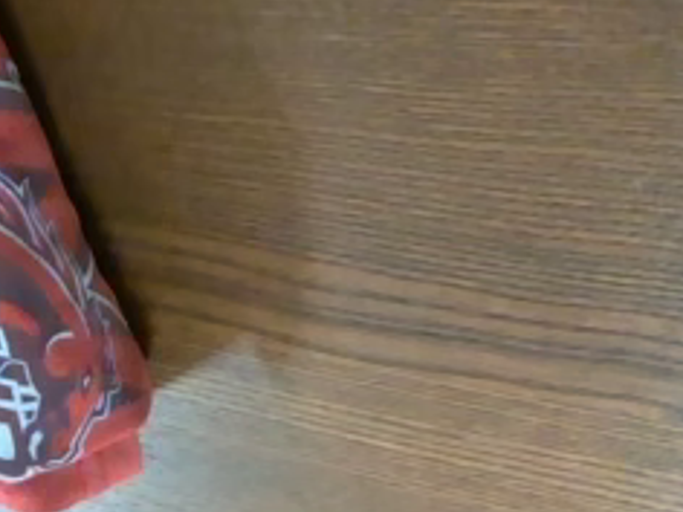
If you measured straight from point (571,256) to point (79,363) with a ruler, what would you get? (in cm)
14.4 centimetres

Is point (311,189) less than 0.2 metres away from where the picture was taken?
No

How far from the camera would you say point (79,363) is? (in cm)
27.7 centimetres

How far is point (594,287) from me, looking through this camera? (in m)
0.247 metres

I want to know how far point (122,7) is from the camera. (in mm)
280 millimetres

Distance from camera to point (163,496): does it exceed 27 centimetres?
Yes

